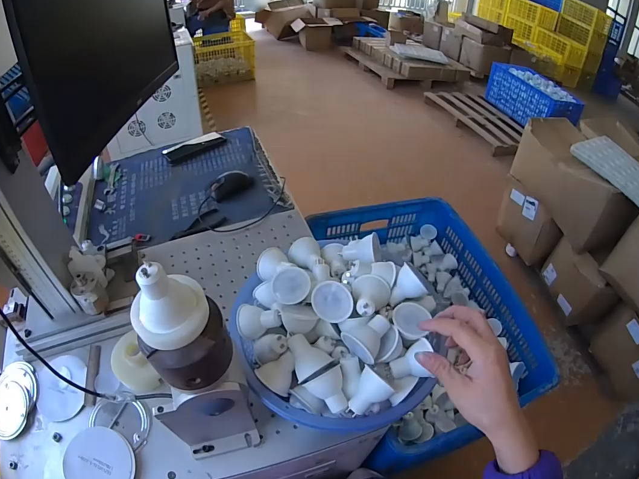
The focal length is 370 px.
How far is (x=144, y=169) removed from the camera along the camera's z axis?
922 mm

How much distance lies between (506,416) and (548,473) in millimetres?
86

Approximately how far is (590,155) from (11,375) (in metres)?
2.090

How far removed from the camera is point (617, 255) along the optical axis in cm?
123.2

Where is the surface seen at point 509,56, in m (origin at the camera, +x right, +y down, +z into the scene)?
(3.018, -3.012, 4.829)

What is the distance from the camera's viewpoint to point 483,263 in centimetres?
91.3

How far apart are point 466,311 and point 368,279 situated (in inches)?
5.10

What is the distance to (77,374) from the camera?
477mm

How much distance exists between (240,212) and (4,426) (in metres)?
0.638

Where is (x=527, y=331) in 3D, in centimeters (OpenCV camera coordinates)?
(49.6, 20.1, 75.6)

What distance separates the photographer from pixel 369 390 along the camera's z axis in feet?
1.214

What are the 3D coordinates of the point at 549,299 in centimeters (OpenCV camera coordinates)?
(125.8, 28.3, 171.0)

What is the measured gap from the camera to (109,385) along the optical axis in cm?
47.5

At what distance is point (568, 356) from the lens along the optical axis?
1501mm

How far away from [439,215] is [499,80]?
343.1cm

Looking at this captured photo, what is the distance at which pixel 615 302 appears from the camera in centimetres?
127.4

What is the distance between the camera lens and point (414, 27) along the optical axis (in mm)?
6069
